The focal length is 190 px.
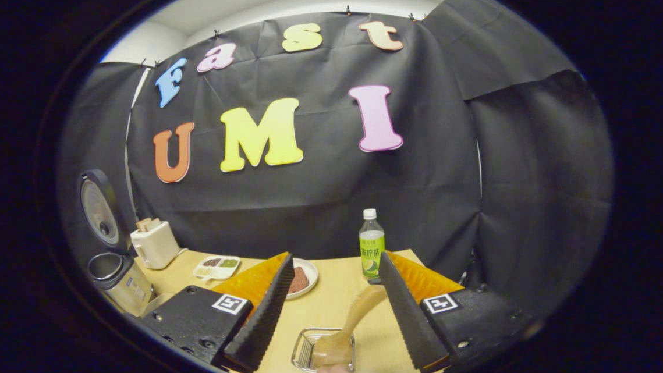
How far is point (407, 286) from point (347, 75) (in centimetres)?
80.4

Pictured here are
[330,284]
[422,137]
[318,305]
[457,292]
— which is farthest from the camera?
[422,137]

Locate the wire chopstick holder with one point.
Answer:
[304,349]

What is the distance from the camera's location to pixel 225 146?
0.663 meters

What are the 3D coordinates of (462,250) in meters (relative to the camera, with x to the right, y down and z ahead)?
(0.616, 0.348, 0.672)

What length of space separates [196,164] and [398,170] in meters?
0.843

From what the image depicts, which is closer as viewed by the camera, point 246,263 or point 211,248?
point 246,263

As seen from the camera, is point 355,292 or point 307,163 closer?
point 355,292

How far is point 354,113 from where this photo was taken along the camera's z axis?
2.125 ft

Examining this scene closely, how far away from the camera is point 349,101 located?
649 mm

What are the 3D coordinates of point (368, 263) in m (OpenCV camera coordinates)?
(0.089, 0.217, 0.417)

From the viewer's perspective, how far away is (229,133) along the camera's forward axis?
2.167 feet

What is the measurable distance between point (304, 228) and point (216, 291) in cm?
63.4

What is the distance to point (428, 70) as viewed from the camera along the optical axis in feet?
1.949

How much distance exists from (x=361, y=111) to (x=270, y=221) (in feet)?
1.952

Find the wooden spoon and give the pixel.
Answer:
(350,324)

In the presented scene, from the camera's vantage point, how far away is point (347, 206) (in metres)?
0.685

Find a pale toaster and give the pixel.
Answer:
(156,243)

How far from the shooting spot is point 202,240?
2.244ft

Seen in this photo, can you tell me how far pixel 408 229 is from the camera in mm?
682
